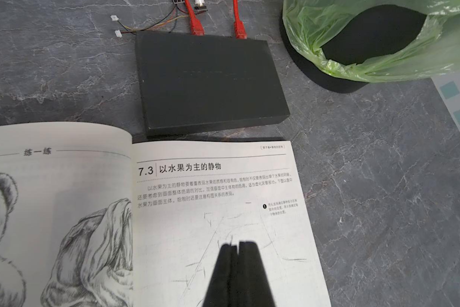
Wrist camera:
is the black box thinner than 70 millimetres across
no
